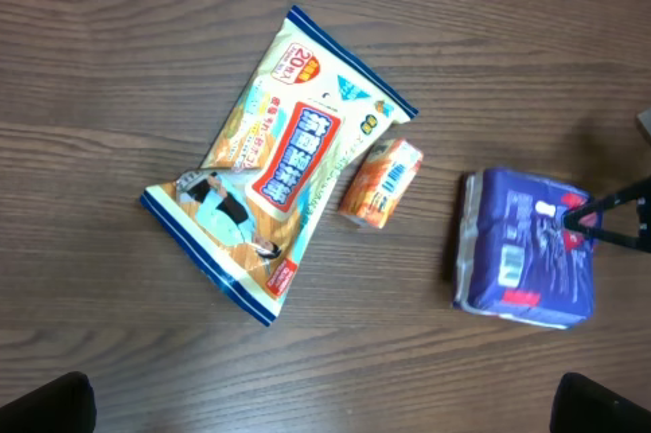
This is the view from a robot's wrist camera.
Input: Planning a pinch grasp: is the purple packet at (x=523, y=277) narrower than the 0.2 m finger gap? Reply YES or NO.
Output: YES
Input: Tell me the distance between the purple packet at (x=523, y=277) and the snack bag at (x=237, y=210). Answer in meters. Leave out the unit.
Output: 0.254
